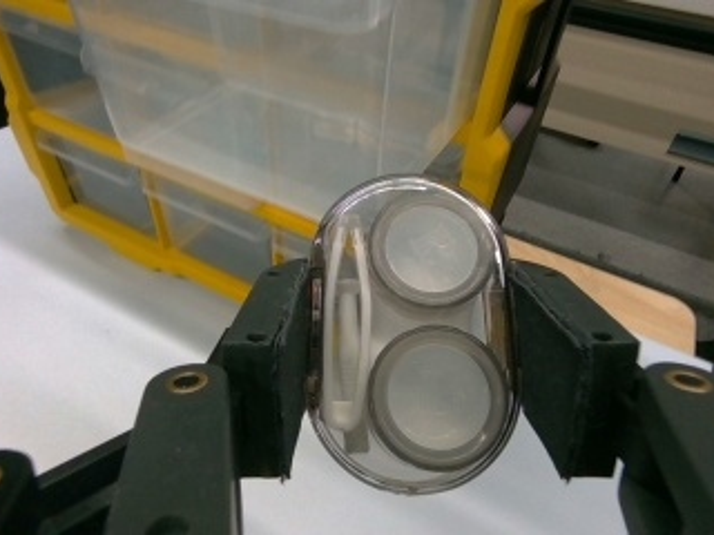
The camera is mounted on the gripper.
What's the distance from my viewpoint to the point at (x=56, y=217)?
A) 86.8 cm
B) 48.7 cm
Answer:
B
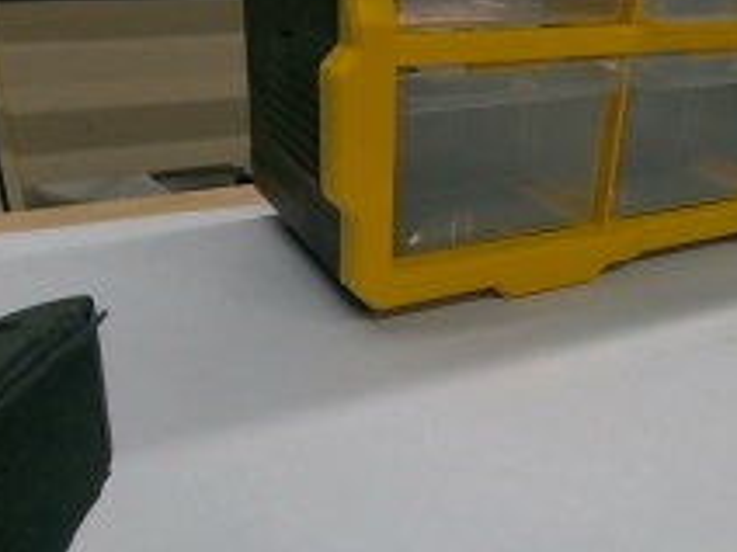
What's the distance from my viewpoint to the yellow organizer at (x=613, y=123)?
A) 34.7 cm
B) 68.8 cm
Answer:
A
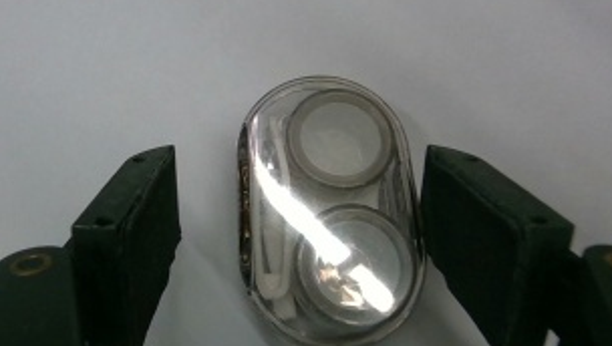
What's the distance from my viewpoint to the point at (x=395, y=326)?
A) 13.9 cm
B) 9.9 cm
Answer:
B
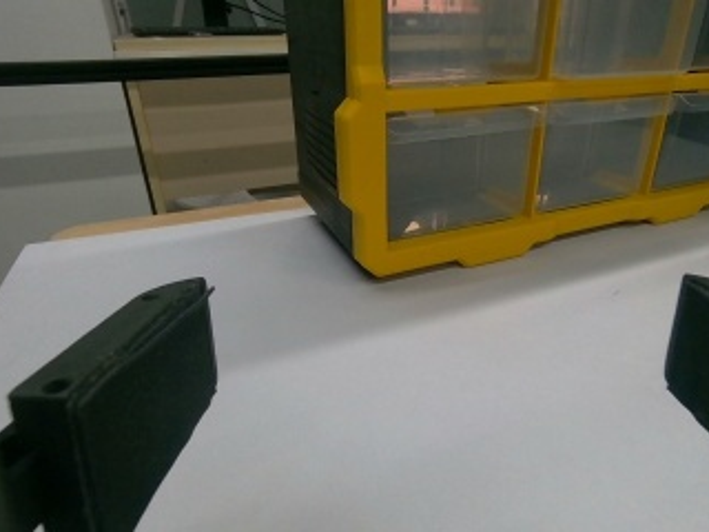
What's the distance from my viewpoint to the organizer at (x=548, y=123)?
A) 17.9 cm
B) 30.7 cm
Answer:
B
